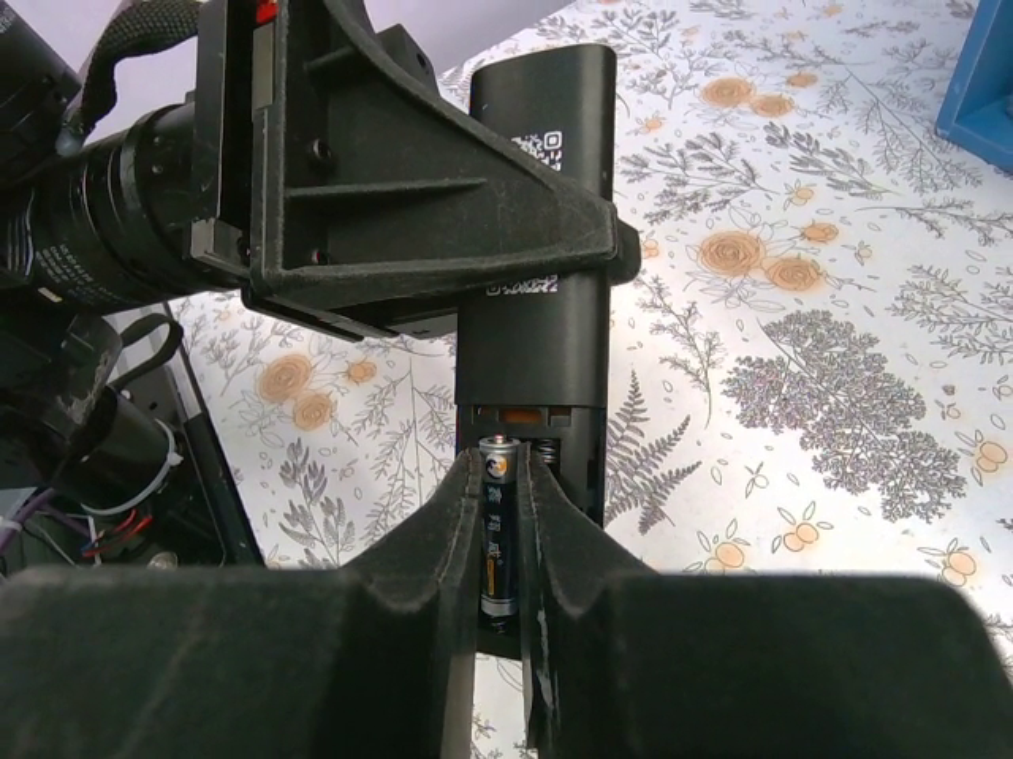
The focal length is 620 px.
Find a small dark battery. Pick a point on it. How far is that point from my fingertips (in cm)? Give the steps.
Where the fingertips would meet: pixel (501, 466), depth: about 14.9 cm
Small dark battery: pixel (497, 449), depth: about 14.0 cm
Forward = object depth - fingertip depth = 14.0 - 14.9 = -0.9 cm
Right of the fingertips: about -0.1 cm
Down from the fingertips: about -0.5 cm
Straight-line distance = sqrt(forward^2 + right^2 + down^2) = sqrt((-0.9)^2 + (-0.1)^2 + (-0.5)^2) = 1.0 cm
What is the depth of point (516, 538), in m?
0.135
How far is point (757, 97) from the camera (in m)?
0.479
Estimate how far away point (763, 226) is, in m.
0.399
